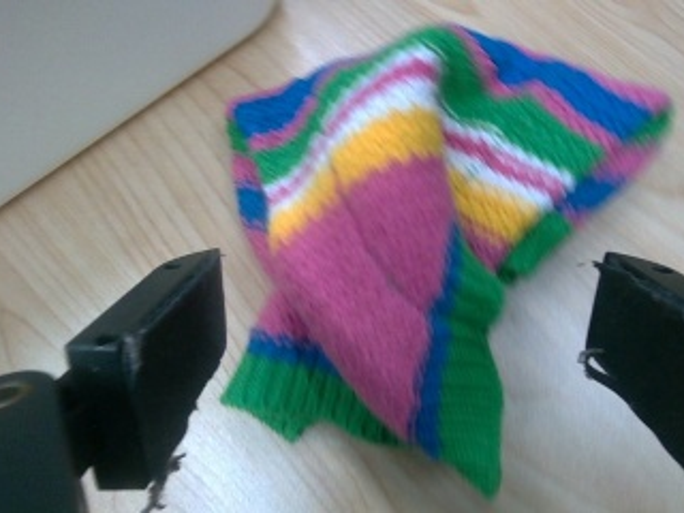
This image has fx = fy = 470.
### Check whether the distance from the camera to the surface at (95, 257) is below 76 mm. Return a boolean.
false

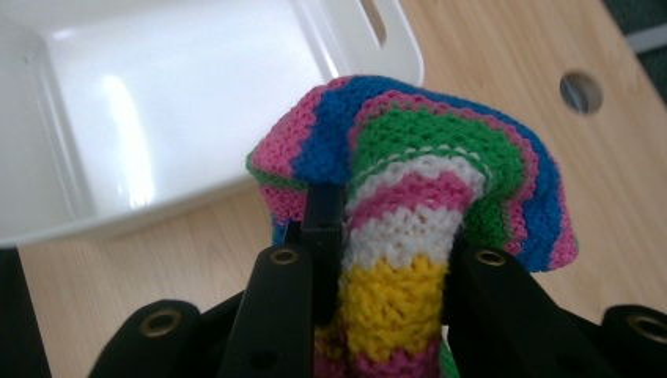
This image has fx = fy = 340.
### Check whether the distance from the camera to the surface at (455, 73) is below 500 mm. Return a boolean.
true

